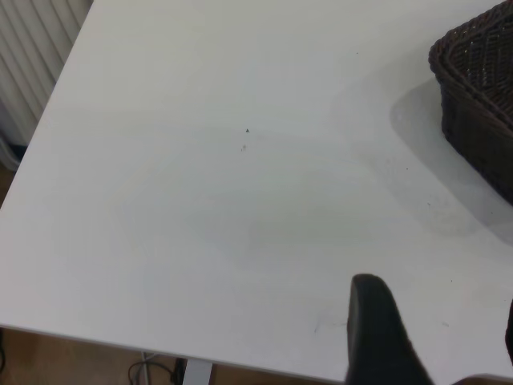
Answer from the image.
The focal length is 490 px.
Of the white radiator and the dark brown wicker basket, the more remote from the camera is the white radiator.
